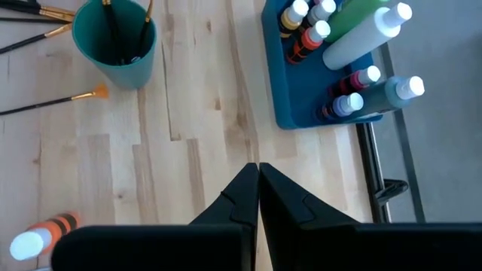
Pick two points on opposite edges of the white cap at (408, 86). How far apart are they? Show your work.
Real span ≈ 2.6 cm
Opposite edges: (407, 79), (412, 97)
Span in pixels = √((412 − 407)² + (97 − 79)²) = 19 px
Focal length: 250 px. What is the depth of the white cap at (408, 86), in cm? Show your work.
Depth = focal length × real span / span in pixels = 250 × 2.6 / 19 = 34.2 cm
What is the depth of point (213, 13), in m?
0.44
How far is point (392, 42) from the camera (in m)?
1.73
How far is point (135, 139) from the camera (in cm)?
37.4
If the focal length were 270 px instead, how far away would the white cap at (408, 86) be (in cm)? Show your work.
Depth = focal length × real span / span in pixels = 270 × 2.6 / 19 = 36.9 cm
